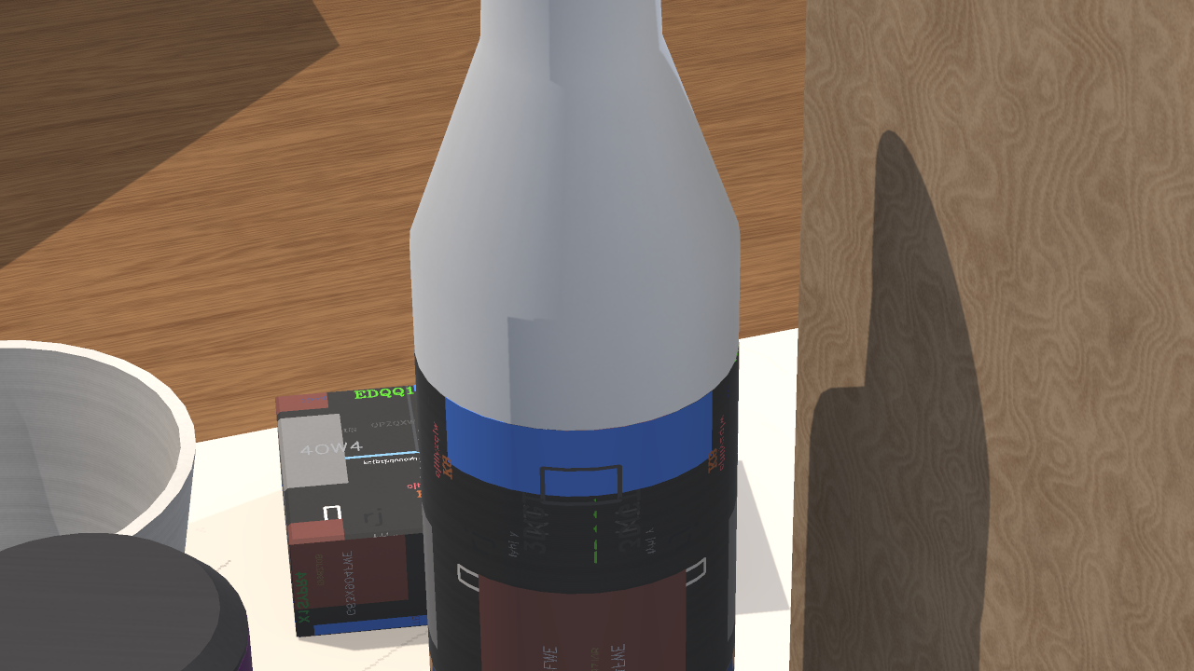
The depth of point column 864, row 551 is 59.9 cm.
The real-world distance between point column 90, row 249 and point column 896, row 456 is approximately 154.4 cm.
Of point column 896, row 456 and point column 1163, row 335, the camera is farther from point column 896, row 456.
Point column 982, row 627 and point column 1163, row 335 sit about 9.8 cm from each other.
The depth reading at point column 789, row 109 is 222.7 cm.
